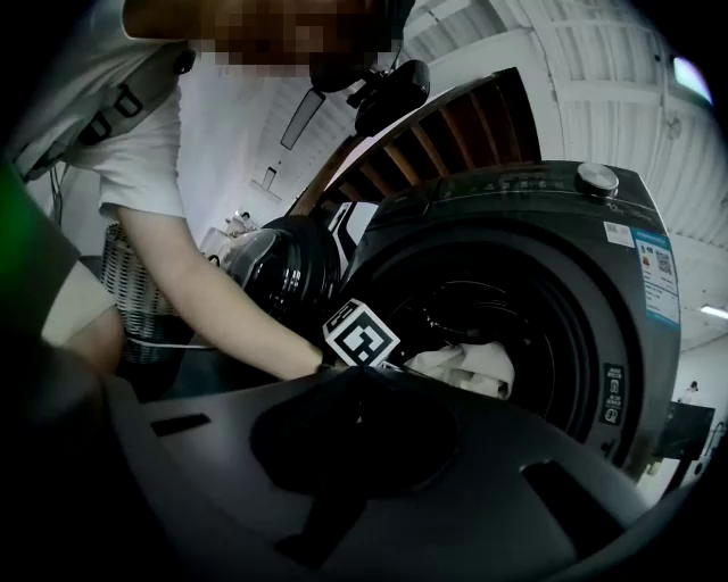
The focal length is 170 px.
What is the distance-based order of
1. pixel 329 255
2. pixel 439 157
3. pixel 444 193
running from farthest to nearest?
pixel 439 157 > pixel 329 255 > pixel 444 193

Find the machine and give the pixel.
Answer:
(535,239)

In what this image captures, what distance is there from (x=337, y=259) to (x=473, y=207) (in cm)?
30.7

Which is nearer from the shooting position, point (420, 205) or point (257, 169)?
point (420, 205)

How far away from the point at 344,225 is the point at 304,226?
0.386 meters

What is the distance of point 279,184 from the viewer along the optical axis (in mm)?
3859

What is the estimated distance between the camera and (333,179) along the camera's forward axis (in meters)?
1.645

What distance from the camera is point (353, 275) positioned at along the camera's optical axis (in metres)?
0.397

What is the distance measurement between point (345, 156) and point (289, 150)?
6.016ft

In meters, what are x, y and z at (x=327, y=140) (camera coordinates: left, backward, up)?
(0.561, -2.133, 2.235)

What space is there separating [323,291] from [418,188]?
12.98 inches

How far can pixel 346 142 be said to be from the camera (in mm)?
1747

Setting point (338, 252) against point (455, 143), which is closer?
point (338, 252)

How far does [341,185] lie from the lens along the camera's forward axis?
1510mm

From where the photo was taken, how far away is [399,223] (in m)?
0.353

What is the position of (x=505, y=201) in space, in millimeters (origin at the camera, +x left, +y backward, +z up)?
(-211, -194, 124)

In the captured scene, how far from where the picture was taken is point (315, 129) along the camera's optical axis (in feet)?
6.445

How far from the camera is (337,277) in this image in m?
0.392

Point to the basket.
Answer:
[124, 297]

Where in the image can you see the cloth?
[469,367]
